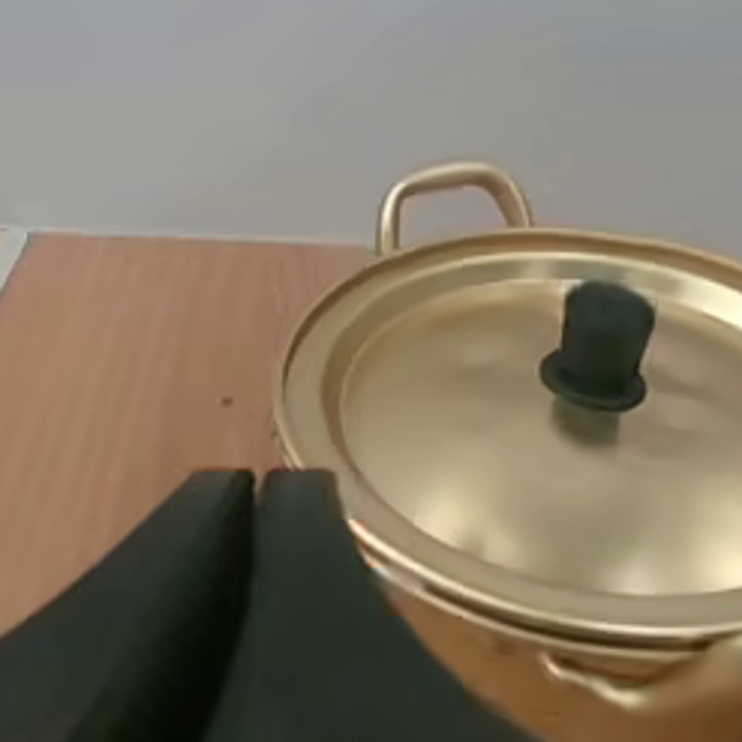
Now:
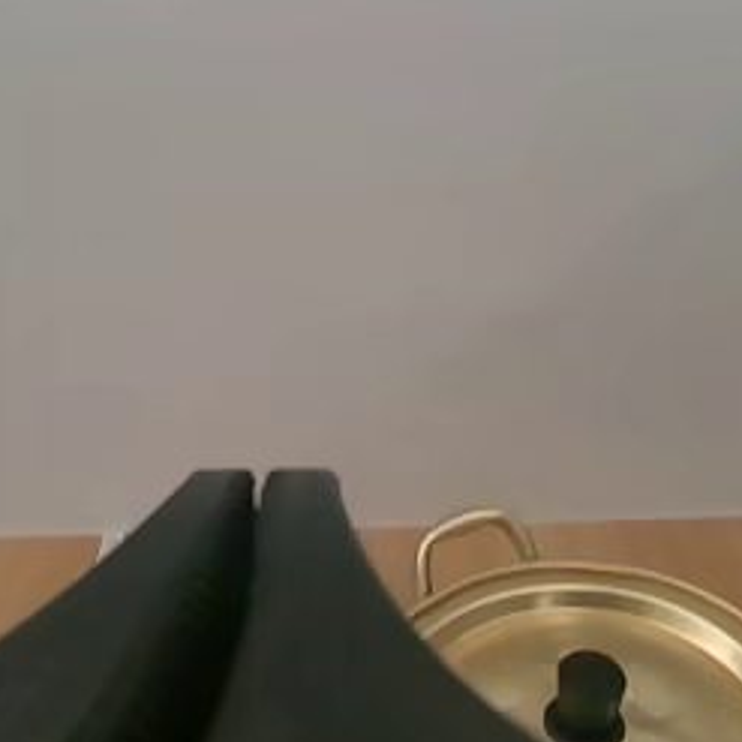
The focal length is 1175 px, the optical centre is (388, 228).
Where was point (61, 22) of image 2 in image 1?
out of view
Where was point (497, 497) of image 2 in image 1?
[477, 217]
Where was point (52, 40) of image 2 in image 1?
out of view
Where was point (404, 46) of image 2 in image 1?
out of view
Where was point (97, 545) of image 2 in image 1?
out of view
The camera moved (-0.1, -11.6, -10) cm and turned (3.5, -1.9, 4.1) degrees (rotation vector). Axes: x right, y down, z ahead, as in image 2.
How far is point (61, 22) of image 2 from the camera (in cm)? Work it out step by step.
In image 1: out of view, so can't triangulate
Estimated depth ≈ 49.2 cm
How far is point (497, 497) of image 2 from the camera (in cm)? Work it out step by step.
In image 1: (477, 217)
Lens distortion: small
Corrected for the turn = (477, 217) rotated by (-3.5, 1.9, -4.1) degrees = (518, 281)
Disparity in y = 281 - 497 = -216 px
Pixels from centre = 281 - 228 = 53 px
Depth = (focal length * move down - pixels from centre * move ahead) / disparity = (1175 * (-11.6) - 53 * (-10)) / (-216) = (-13630 - (-530)) / (-216) = -13100 / (-216) = 60.6 cm
